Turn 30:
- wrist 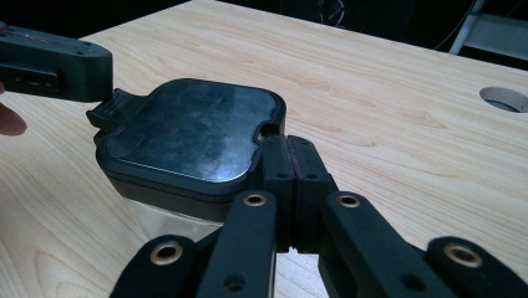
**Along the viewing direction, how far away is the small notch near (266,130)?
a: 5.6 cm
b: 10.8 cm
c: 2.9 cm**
b

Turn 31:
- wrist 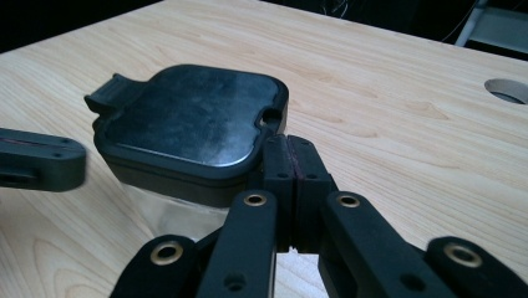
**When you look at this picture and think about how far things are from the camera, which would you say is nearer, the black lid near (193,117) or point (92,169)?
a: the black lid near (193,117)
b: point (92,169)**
a

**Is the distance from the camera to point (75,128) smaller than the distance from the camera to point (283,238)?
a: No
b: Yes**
a

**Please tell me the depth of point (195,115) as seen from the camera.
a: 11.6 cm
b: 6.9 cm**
a

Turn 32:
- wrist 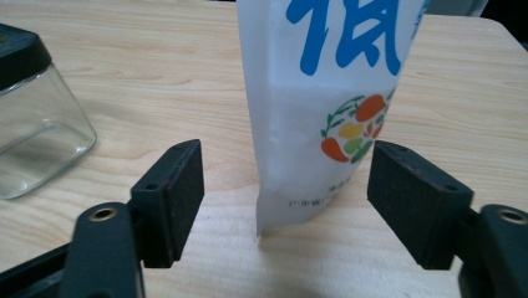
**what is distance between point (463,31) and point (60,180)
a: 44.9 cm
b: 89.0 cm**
a

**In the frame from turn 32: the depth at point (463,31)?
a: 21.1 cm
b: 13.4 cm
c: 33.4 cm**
c

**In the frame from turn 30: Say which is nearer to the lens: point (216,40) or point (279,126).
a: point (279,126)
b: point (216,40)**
a

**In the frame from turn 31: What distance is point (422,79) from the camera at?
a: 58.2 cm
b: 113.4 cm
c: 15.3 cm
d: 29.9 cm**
d

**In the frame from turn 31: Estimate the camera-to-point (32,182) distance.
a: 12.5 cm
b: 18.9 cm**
a

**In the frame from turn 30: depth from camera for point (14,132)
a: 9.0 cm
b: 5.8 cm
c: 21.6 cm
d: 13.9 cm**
d

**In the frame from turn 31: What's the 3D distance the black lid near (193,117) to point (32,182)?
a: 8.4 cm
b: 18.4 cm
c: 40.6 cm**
a

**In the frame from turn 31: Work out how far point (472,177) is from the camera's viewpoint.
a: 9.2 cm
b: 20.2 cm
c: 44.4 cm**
b

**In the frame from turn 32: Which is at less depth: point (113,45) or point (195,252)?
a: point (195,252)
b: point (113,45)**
a

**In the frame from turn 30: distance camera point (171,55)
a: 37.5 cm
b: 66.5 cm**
a

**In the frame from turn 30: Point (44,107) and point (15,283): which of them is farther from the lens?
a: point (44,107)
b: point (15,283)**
a

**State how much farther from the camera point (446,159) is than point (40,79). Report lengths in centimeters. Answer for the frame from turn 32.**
3.2 cm.

